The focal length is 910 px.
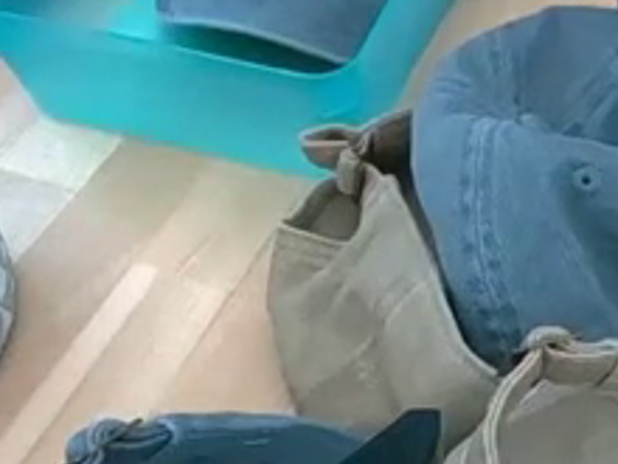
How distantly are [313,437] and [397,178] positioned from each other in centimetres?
12.3

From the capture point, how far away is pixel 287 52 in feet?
1.461

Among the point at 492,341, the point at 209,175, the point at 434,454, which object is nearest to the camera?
the point at 434,454

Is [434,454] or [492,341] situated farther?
[492,341]

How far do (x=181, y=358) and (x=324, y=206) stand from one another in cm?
8.1

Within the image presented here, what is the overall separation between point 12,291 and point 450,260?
0.190 metres

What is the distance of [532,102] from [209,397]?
0.532 feet

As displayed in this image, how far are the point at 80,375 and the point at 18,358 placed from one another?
27mm

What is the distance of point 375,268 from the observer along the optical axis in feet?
1.021

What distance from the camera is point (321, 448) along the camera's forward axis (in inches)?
10.10

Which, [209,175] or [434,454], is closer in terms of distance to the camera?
[434,454]

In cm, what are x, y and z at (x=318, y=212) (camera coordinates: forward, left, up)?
(36.4, -0.5, 0.7)

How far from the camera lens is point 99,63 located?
0.412 metres

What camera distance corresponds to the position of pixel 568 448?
0.235 metres

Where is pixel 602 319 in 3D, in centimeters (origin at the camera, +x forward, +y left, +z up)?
(26.4, -8.9, -2.6)

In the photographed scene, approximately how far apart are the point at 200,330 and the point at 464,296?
0.441 ft

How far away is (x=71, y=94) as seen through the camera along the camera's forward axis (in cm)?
43.8

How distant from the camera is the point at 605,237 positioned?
27.0 centimetres

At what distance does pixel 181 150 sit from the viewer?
442mm

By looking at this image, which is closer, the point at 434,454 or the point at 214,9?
the point at 434,454

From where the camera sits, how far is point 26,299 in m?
0.394

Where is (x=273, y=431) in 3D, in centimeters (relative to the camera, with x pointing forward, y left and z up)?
(24.5, 0.9, -5.4)

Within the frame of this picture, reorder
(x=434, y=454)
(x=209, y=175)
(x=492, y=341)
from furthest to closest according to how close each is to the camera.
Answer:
(x=209, y=175) > (x=492, y=341) > (x=434, y=454)
